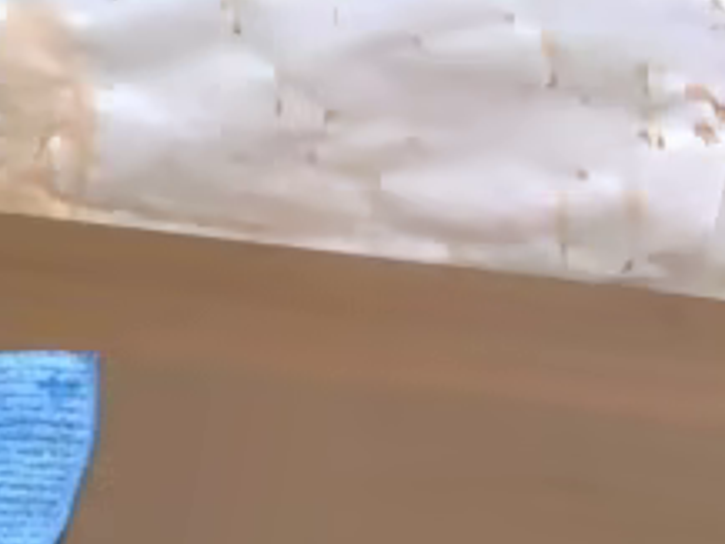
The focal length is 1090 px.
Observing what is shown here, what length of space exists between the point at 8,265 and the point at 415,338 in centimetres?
21.6

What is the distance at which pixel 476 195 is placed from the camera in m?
0.63

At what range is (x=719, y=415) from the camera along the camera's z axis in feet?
1.75

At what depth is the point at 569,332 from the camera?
59.1 centimetres

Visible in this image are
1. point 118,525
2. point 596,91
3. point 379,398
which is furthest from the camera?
point 596,91

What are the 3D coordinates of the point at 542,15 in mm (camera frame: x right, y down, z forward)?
(95, -135, 595)

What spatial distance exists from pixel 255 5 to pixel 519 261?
21.0cm

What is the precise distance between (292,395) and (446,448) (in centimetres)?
7.4

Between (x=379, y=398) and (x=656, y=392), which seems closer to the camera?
(x=379, y=398)

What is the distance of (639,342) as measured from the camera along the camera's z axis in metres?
0.59

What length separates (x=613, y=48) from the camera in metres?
0.60

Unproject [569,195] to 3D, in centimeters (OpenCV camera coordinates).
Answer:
(11.7, -4.3, 63.4)

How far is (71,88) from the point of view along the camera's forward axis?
602mm

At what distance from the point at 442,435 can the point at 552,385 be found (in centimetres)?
8.1

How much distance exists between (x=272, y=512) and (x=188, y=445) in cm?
5.3

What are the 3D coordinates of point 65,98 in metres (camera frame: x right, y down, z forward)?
(-0.166, -0.096, 0.605)

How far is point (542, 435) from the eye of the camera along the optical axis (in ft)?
1.61

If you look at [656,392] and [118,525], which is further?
[656,392]

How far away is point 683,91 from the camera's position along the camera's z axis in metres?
0.62

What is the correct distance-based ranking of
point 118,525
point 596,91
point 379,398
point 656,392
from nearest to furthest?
point 118,525
point 379,398
point 656,392
point 596,91

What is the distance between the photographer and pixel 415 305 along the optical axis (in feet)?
1.95

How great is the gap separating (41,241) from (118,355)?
0.424ft
